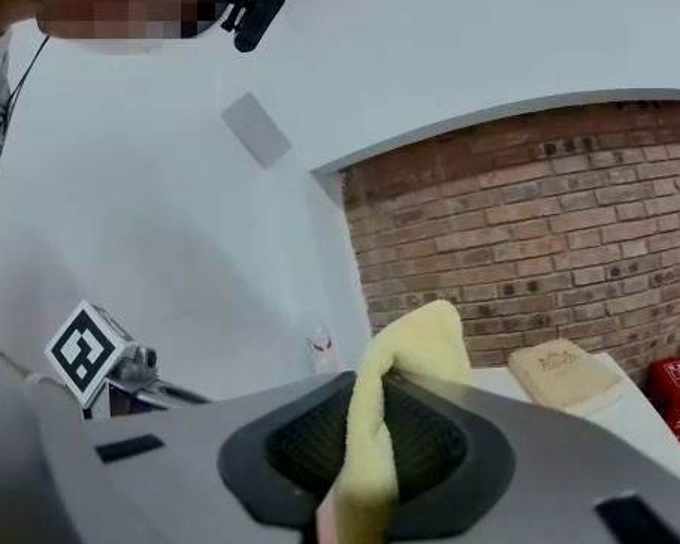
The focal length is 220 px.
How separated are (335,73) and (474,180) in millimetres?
577

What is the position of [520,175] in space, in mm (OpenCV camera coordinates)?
(538, -293, 523)

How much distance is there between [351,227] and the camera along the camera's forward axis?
837 millimetres

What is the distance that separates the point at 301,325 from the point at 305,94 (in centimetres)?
79.9

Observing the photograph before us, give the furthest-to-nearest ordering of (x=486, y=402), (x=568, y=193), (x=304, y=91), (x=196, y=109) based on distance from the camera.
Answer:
(x=304, y=91), (x=196, y=109), (x=568, y=193), (x=486, y=402)

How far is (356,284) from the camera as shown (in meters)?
0.848

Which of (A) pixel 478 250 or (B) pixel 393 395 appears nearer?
(B) pixel 393 395

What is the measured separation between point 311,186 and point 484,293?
664mm

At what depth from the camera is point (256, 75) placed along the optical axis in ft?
2.140

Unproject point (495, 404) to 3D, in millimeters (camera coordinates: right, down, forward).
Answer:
(51, 46, 60)

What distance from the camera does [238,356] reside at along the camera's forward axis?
0.577 meters

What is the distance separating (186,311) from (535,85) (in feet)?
3.405

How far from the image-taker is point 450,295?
0.690 metres

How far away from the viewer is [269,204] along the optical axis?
757mm

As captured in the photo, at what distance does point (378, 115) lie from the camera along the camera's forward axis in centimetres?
56.9

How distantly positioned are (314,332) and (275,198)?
0.457 m

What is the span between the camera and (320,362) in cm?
62.9

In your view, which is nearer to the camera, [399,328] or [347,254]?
[399,328]

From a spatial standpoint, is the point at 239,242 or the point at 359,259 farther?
the point at 359,259

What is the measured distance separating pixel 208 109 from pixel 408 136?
62.5cm

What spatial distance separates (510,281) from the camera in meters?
0.586

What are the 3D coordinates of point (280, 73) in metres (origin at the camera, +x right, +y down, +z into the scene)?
(-0.245, -0.729, 0.679)

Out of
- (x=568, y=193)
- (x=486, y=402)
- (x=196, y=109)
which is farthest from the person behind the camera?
(x=196, y=109)
